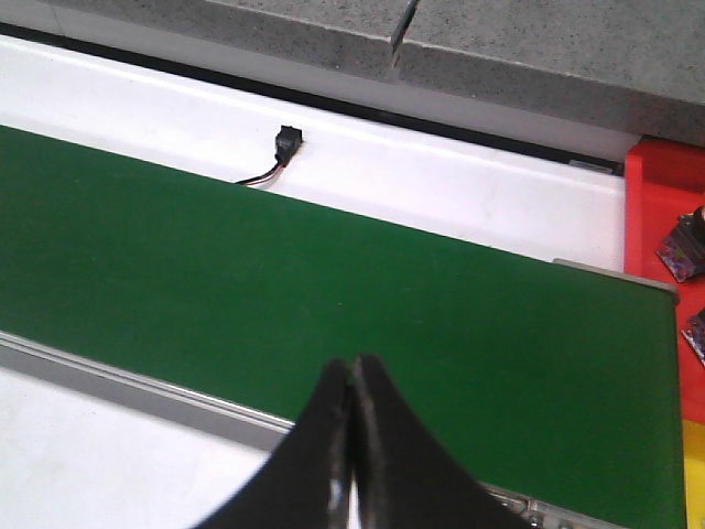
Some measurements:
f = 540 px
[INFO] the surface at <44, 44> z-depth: 0.59 metres
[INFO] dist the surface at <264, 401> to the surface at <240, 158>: 0.27 metres
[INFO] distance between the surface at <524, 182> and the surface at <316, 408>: 0.43 metres
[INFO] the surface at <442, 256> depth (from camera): 0.35 metres
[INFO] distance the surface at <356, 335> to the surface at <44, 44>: 0.51 metres
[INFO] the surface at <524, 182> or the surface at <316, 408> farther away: the surface at <524, 182>
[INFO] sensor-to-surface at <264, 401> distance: 0.29 metres
